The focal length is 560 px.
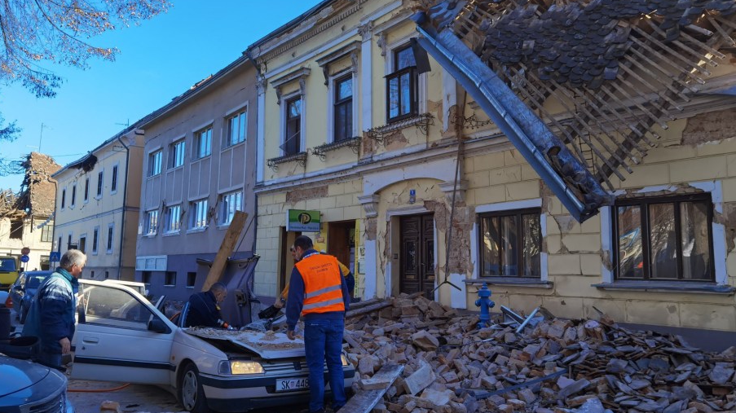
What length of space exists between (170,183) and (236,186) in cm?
629

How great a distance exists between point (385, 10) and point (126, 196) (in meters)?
19.8

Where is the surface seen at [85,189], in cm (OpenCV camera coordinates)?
(-1753, -107, 3446)

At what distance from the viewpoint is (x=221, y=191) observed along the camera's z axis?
18742 millimetres

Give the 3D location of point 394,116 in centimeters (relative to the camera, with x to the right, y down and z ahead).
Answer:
(59, -199, 1221)

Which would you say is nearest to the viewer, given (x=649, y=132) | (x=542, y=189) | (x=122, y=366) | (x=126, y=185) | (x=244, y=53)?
(x=122, y=366)

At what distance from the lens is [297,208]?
596 inches

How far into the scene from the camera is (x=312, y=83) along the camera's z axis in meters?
14.9

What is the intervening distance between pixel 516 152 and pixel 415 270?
3450 millimetres

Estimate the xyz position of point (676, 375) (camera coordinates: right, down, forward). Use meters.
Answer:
(3.51, 1.91, 6.35)

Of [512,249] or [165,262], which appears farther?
[165,262]

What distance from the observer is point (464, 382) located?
6735 mm

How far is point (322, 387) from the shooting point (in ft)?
18.3

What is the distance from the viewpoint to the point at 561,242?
29.5 ft

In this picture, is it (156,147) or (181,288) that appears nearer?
(181,288)

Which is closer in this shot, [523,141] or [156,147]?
[523,141]

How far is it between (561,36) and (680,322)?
428 cm

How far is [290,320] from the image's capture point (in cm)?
574

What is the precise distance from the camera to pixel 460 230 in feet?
34.7

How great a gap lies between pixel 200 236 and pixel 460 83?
1346 centimetres

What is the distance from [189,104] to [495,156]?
50.9 ft

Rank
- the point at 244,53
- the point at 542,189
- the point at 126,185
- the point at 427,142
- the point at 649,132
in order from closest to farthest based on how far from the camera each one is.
the point at 649,132 → the point at 542,189 → the point at 427,142 → the point at 244,53 → the point at 126,185

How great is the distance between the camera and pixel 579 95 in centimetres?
793
